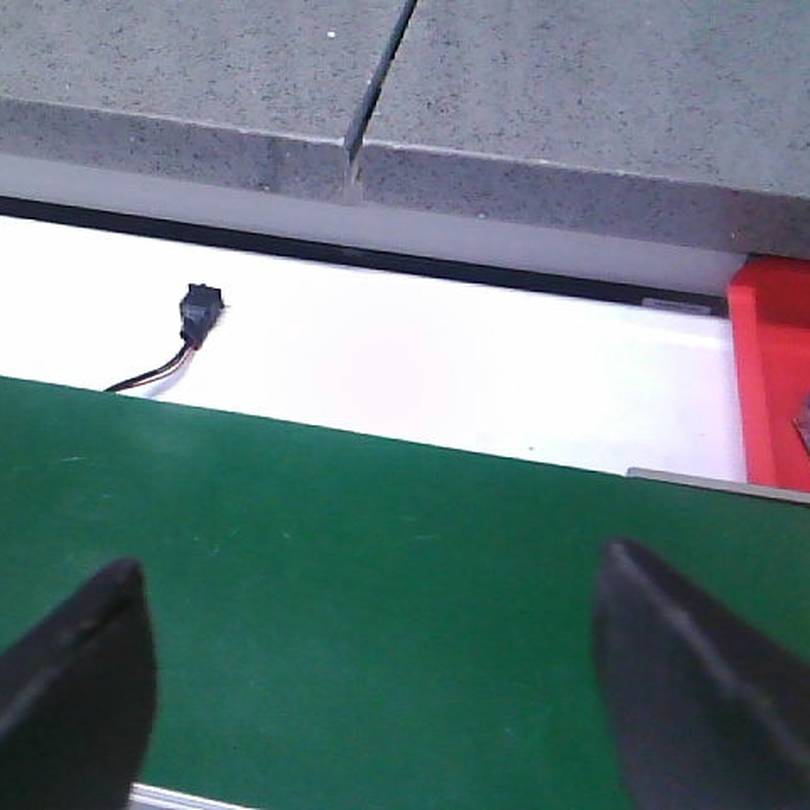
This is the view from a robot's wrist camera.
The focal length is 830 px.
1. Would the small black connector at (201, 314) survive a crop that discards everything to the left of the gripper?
no
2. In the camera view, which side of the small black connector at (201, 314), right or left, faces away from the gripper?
left
